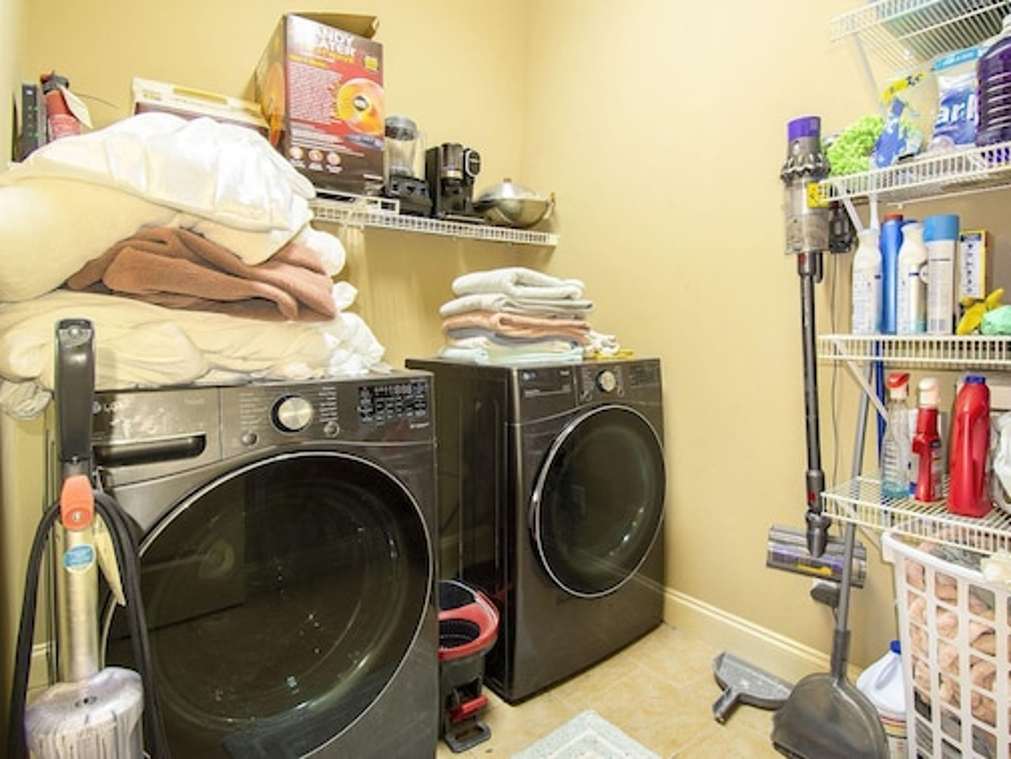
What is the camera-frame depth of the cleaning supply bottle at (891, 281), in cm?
135.5
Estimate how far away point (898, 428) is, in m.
1.398
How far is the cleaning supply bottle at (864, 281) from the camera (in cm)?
138.5
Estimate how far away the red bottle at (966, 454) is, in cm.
122.1
